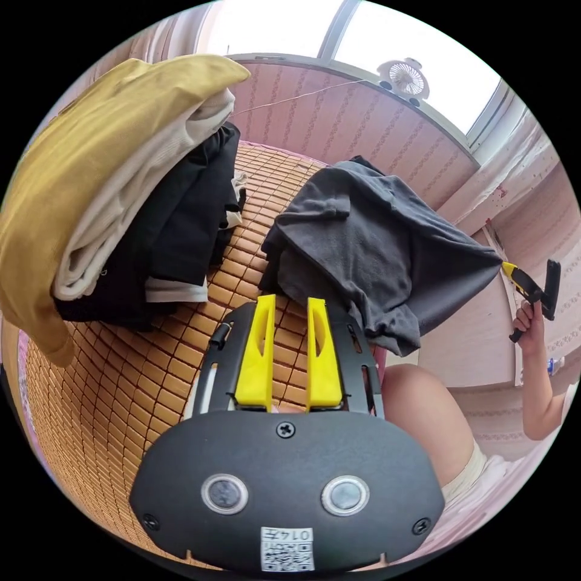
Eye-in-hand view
From the lens, the surface at <155, 218> is about 5.8 inches away.
A straight line from the surface at <155, 218> to the surface at <200, 331> would be 7.3 inches long.
The distance from the camera to the surface at <382, 298> comes out to 10.5 inches.
A straight line from the surface at <352, 250> to the surface at <422, 278> would be 6.2 inches long.
The depth of the surface at <200, 331> is 10.0 inches.
The nearer to the camera, of the surface at <296, 169> and the surface at <162, 306>, is the surface at <162, 306>.
